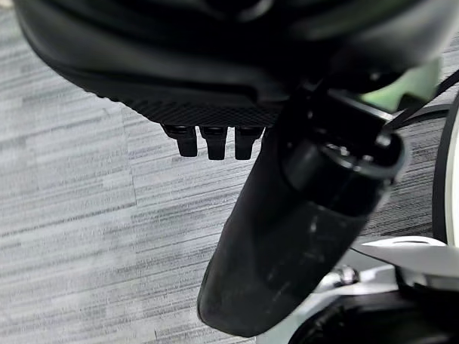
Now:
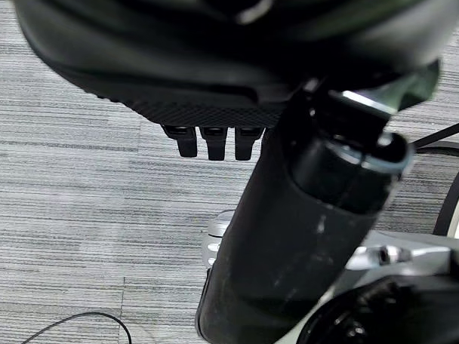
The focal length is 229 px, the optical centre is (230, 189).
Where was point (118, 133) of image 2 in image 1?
[114, 194]
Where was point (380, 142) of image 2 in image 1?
on the gripper
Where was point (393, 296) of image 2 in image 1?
moved
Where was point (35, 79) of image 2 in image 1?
[29, 167]
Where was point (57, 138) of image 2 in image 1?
[61, 214]
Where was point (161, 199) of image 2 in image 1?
[169, 244]
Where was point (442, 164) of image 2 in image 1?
[431, 129]
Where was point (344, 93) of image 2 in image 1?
moved
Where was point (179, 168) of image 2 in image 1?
[178, 209]
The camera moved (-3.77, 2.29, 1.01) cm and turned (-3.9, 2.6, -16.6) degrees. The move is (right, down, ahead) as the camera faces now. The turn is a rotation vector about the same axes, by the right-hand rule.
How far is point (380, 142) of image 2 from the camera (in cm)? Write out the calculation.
Same point in image 1: it moves with the camera, so can't triangulate
Depth by eye ~ 5.9 cm
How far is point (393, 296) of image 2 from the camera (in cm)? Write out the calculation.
Same point in image 1: it moved, so can't triangulate
Depth by eye ~ 10.6 cm
